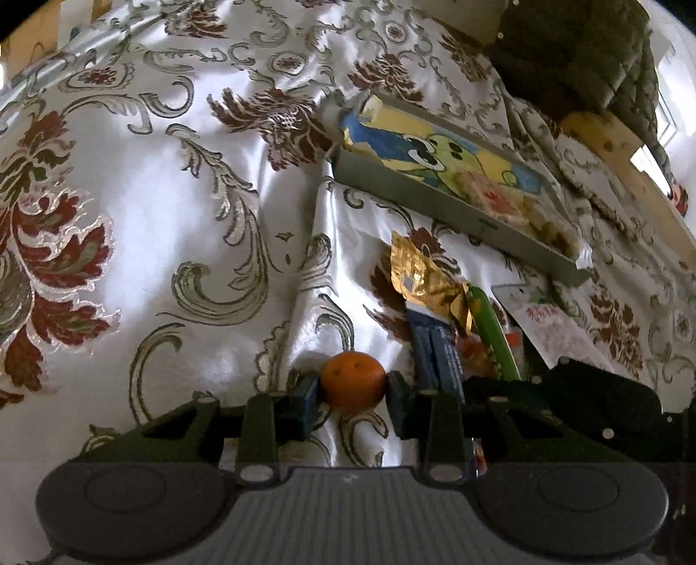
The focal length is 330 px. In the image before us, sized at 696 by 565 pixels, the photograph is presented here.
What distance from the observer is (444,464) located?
0.201ft

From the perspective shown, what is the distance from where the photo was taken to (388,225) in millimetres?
293

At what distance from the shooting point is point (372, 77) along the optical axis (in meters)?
0.48

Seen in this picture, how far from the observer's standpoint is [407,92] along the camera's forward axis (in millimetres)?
521

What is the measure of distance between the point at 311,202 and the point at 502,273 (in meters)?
0.22

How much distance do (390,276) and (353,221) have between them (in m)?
0.06

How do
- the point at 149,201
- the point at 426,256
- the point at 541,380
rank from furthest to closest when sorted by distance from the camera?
the point at 426,256 → the point at 541,380 → the point at 149,201

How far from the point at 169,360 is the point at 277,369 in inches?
2.08

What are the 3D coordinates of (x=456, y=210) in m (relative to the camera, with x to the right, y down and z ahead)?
(0.108, -0.094, 0.310)

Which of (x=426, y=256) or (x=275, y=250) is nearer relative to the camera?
(x=275, y=250)

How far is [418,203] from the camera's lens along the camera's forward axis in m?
0.31

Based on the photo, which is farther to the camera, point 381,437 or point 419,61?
point 419,61

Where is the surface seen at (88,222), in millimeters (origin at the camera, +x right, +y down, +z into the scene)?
(-137, -41, 122)

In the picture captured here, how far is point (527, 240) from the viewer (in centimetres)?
32.4

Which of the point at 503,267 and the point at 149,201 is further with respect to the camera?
the point at 503,267

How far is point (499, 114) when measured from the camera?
59.6 centimetres

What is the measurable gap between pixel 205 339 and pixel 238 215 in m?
0.09

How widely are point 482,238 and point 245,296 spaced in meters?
0.27

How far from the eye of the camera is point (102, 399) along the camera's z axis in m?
0.10

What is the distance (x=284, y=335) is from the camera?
0.555 feet

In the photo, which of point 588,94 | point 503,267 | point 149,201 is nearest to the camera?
point 149,201

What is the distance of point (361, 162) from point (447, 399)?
25.0 centimetres

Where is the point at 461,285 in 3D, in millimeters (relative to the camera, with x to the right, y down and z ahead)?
(97, -14, 274)
